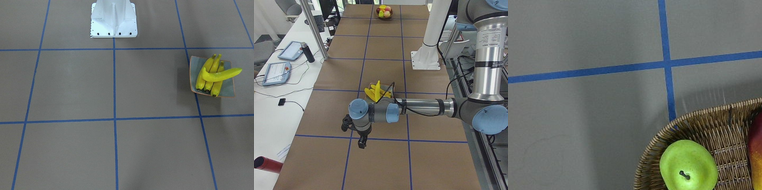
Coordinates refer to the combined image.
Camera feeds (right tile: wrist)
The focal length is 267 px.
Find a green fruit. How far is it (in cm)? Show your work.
Pixel: (688, 168)
Endpoints: (663, 181), (713, 159)
Apparent size = √((713 − 663)² + (181 − 159)²) = 55 px
Actual size ≈ 6.9 cm
Depth = focal length × actual size / apparent size = 267 × 6.9 / 55 = 33.5 cm
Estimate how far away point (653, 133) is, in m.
0.393
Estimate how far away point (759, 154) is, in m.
0.325
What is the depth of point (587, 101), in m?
0.397
